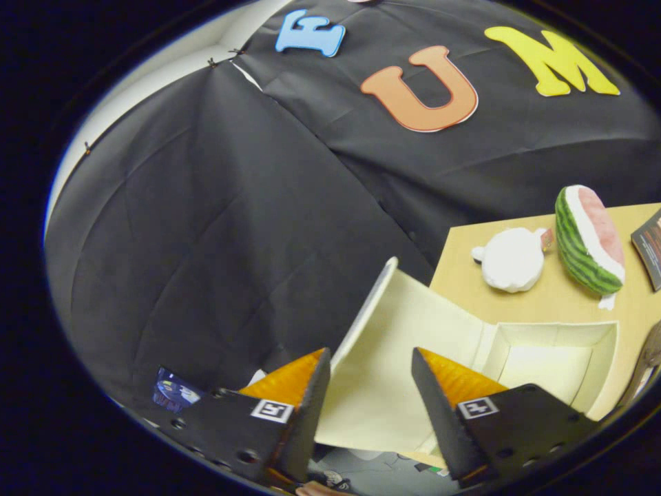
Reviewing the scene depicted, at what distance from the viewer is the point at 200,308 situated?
26.96 inches

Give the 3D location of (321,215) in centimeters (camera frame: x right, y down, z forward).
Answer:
(-3.4, -13.9, 82.0)

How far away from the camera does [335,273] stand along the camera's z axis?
2.801 ft

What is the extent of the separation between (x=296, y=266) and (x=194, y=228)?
1.356 ft

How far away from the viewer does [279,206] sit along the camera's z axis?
76.5 centimetres

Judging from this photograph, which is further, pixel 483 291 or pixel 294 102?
pixel 294 102

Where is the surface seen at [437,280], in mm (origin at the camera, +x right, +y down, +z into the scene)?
(304, 107, 579)

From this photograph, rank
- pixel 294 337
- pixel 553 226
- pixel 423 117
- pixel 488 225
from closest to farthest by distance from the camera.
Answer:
pixel 553 226 → pixel 423 117 → pixel 488 225 → pixel 294 337

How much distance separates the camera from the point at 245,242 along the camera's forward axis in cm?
73.5

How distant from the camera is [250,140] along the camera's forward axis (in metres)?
0.698

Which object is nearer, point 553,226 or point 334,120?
point 553,226

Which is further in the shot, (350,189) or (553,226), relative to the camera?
(350,189)

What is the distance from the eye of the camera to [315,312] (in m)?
0.838

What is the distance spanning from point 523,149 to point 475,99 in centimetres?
21.6

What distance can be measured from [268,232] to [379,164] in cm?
48.6

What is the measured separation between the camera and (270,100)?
689mm

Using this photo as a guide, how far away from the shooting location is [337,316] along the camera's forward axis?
0.868m

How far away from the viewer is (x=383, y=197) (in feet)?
2.892

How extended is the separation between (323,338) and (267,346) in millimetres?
240

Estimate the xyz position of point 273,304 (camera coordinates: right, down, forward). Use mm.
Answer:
(-218, 236, 783)

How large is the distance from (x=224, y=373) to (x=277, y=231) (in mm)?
718

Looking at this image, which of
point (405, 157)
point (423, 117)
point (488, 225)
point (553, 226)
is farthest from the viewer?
point (405, 157)

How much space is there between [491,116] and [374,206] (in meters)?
0.614
